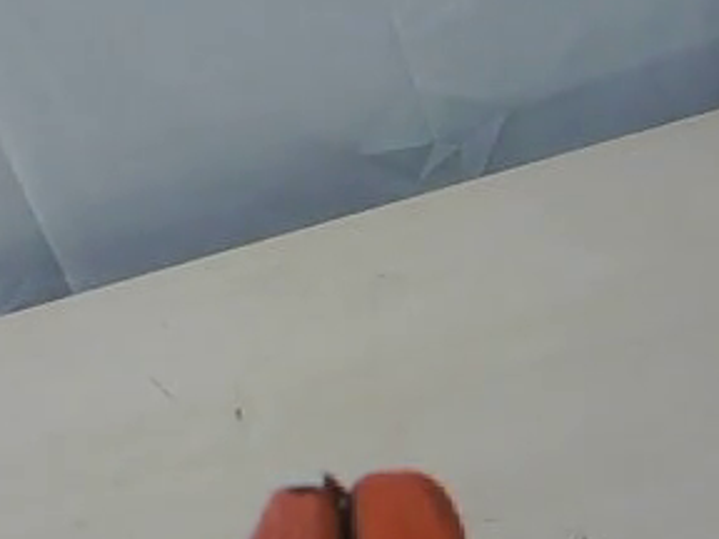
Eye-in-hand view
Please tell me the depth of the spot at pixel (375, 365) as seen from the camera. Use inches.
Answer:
21.0in
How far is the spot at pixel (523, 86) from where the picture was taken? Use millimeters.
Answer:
706mm
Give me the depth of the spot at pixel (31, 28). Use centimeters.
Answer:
67.6cm
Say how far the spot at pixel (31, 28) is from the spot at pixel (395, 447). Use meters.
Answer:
0.343m
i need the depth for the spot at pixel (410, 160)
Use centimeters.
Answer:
72.5cm
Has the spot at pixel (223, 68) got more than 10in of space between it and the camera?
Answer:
yes
